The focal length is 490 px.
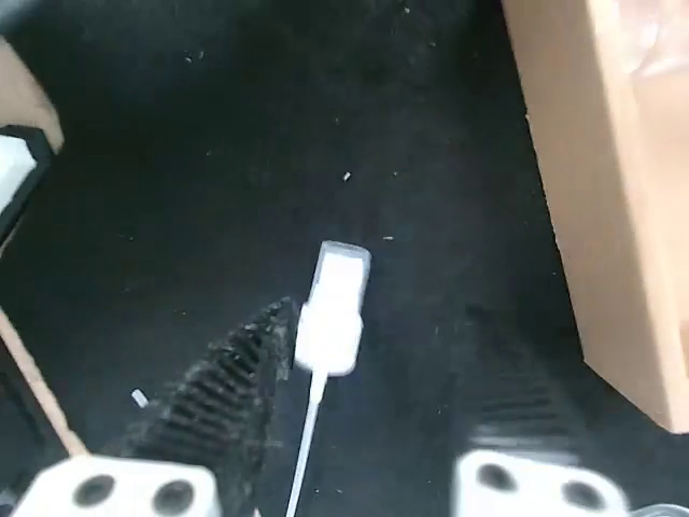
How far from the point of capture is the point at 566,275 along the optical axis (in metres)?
0.19

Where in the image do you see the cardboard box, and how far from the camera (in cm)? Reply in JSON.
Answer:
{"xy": [571, 194], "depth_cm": 15.8}

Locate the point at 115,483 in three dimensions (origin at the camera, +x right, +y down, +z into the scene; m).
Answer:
(-0.034, 0.035, 0.075)

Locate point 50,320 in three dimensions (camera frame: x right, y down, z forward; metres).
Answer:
(-0.106, 0.025, 0.181)

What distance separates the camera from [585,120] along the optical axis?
134mm

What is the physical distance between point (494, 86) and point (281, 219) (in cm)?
8.8

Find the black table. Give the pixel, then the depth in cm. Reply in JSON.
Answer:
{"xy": [216, 129], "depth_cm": 16.8}

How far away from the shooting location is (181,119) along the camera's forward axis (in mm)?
167

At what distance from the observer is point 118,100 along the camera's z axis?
0.17 meters

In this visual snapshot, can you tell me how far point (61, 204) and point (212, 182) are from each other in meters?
0.05

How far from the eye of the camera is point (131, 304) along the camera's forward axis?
0.18 metres

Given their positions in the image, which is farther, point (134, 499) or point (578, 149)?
point (578, 149)

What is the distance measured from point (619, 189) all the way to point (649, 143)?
0.07 metres

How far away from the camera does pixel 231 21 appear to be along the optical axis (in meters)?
0.16

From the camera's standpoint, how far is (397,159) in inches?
6.82

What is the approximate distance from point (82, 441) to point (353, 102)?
167 mm

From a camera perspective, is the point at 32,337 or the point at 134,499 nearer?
the point at 134,499

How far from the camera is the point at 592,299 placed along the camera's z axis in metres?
0.17

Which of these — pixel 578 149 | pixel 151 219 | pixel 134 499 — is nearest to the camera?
pixel 134 499
